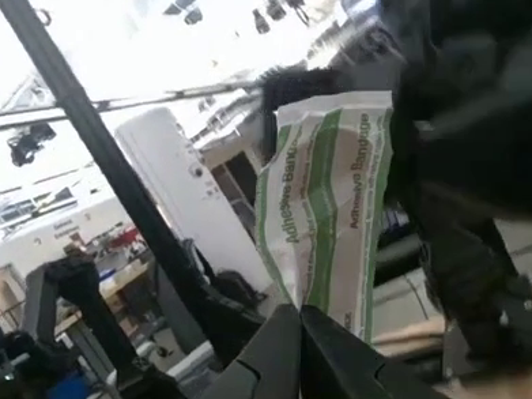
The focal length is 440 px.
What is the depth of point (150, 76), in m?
3.708
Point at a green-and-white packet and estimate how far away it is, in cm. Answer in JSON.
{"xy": [320, 188], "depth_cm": 11.9}
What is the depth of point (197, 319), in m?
0.682
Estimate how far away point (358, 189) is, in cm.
11.9
